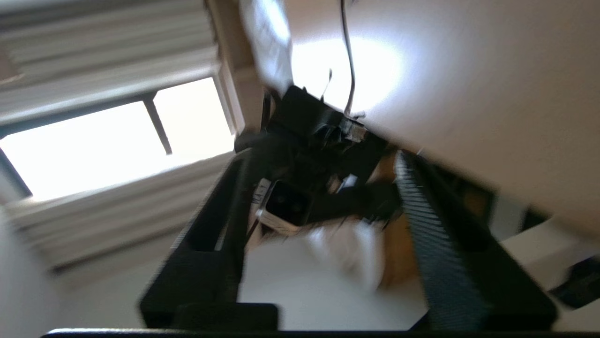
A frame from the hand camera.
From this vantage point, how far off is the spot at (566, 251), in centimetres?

The camera is 35.7 cm from the spot at (566, 251).

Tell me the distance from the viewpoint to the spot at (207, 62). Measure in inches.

82.5 in from the camera.

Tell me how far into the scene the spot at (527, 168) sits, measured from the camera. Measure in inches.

Roughly 16.0 in.

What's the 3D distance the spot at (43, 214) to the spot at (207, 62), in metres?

1.582 m

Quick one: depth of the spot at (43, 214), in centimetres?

It's roughly 213.6 cm from the lens.

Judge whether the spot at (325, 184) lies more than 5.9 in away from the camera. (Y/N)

Y.

